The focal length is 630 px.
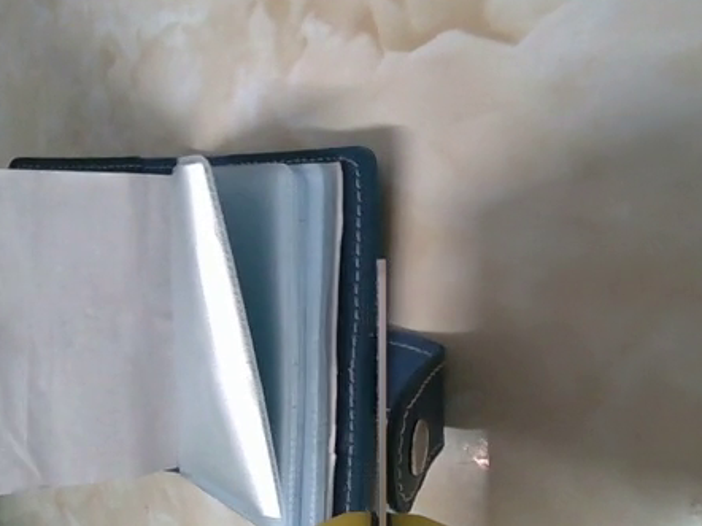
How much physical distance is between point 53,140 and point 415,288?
202mm

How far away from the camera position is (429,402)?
0.411ft

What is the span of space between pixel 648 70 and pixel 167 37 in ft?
0.51

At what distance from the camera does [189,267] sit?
160 millimetres

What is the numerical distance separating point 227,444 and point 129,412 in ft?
0.11

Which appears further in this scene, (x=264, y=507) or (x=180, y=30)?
(x=180, y=30)

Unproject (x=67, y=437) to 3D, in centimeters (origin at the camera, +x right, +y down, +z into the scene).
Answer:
(-7.6, 4.7, 16.7)

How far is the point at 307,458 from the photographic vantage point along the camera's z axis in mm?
140

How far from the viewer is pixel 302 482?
142mm

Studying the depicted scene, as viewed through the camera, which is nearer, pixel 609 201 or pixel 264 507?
pixel 609 201

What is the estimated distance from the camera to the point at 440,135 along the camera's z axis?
0.14 meters

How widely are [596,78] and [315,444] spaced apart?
0.09 m

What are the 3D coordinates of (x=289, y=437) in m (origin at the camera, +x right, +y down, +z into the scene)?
(-0.014, 0.041, 0.143)

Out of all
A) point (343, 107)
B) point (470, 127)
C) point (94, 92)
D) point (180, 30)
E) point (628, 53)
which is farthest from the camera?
point (94, 92)

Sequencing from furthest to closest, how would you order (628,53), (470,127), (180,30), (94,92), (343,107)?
1. (94,92)
2. (180,30)
3. (343,107)
4. (470,127)
5. (628,53)

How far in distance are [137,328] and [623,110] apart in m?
0.13

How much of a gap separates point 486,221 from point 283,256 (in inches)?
1.81

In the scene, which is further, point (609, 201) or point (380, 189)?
point (380, 189)

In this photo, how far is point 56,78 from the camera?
270 mm

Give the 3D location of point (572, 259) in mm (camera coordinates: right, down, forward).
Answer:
(42, -1, 117)

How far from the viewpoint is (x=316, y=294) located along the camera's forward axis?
0.448 feet

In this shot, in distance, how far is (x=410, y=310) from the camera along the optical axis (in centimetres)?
14.4

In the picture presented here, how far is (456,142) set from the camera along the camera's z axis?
0.13 metres
